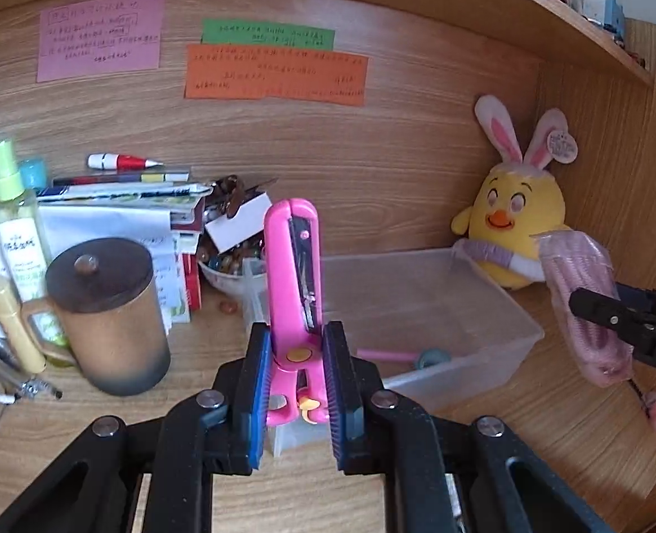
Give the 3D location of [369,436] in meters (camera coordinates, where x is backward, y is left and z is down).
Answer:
(-0.072, -0.010, 0.039)

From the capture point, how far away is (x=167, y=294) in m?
0.317

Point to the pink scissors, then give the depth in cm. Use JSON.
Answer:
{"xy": [293, 288], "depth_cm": 11.2}

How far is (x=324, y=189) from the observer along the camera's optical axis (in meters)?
0.438

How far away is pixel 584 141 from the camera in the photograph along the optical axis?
0.387 metres

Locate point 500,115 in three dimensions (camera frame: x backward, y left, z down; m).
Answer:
(-0.421, -0.254, -0.212)

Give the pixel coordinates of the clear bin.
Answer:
(485,326)

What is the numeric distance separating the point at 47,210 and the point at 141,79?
179 mm

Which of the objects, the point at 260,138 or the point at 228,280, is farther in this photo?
the point at 260,138

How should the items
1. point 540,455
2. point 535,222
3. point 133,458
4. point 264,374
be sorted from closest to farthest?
point 133,458
point 264,374
point 540,455
point 535,222

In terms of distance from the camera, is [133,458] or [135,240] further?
[135,240]

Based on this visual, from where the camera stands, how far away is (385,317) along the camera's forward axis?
39.4 cm

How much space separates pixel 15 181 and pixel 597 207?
2.143ft

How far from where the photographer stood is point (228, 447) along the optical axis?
0.066 metres

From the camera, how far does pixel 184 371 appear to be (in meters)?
0.291

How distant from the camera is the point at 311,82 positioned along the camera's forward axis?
1.167 feet

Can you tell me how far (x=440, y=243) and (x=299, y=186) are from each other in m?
0.269

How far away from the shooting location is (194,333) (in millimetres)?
332

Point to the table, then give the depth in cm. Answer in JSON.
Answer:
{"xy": [276, 529], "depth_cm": 18.7}

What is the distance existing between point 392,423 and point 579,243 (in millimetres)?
217
